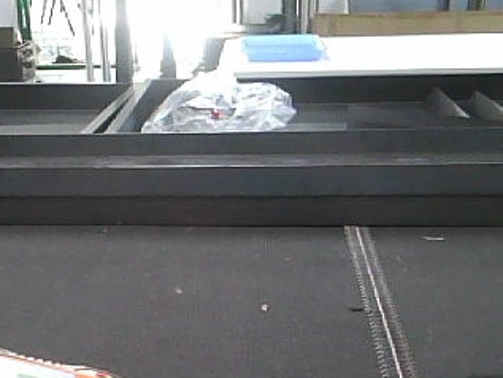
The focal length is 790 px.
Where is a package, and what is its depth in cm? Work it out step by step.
Location: (211, 100)
Opposite edges: (162, 103), (290, 100)
Apparent span = sqrt((290 - 162)**2 + (103 - 100)**2) = 128 px
Real span ~ 28.4 cm
Depth = focal length * real span / apparent span = 790 * 28.4 / 128 = 175.3 cm
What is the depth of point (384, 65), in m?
2.08
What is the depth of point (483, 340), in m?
0.69
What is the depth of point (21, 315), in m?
0.77
